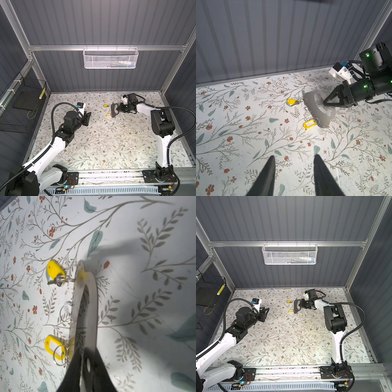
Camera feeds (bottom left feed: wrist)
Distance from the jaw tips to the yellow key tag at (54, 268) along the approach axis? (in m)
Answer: 0.107
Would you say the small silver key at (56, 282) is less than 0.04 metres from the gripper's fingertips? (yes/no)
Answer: No.
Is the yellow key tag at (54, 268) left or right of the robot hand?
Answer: left
